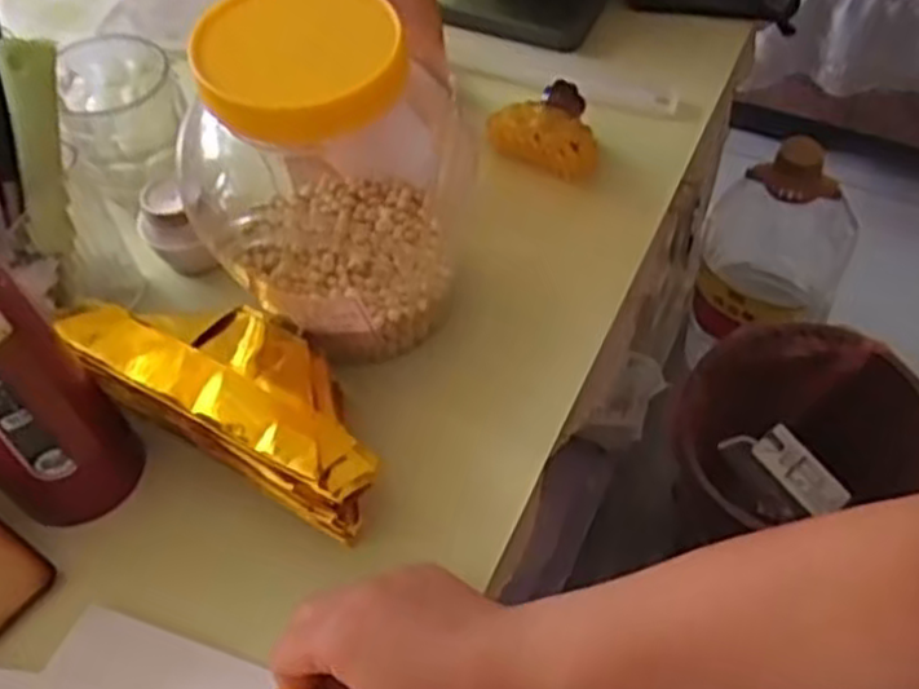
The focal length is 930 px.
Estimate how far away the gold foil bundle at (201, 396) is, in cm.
50.4
